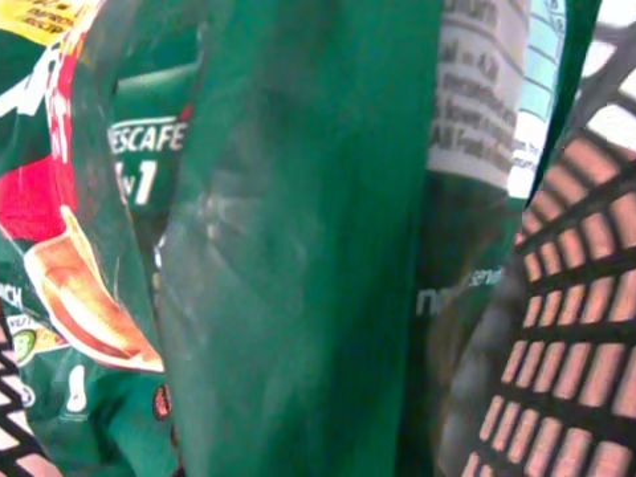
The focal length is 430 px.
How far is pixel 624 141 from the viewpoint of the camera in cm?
16.6

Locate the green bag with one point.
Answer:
[282, 239]

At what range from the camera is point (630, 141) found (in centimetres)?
16.5

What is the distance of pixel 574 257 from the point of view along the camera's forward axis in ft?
0.725

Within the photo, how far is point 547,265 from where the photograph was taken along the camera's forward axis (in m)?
0.249

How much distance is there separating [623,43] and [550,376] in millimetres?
144

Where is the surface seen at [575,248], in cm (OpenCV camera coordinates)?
(13.0, 0.5, 21.9)

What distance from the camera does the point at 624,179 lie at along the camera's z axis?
177 mm

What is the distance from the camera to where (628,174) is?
0.174 m

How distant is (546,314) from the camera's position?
23.8 centimetres

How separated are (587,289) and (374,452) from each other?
187 millimetres

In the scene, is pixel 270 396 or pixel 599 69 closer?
pixel 270 396

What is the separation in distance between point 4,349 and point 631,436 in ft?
1.156

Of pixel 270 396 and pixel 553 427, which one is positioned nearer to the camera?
pixel 270 396

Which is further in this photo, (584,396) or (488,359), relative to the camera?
(488,359)

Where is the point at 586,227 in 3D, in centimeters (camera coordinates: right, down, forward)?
(12.9, -0.5, 20.8)

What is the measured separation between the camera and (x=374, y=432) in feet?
0.199

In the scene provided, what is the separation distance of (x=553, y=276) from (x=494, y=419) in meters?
0.086
